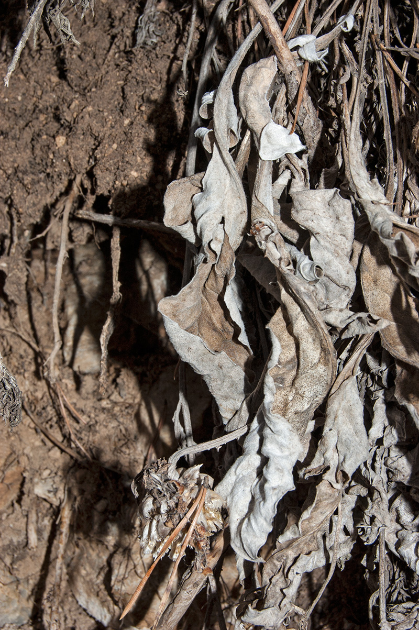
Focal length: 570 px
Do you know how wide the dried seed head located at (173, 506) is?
48 millimetres
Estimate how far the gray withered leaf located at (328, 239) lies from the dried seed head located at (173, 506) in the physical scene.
132 millimetres
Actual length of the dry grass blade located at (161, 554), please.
66 millimetres
